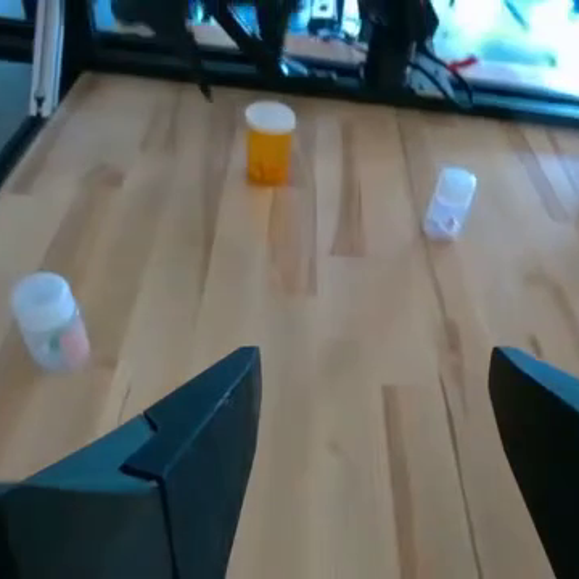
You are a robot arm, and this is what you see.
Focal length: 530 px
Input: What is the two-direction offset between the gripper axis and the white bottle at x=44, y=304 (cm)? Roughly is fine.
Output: 18 cm left; 6 cm down
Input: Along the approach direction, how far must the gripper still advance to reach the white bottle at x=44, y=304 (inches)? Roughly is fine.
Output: roughly 7 in
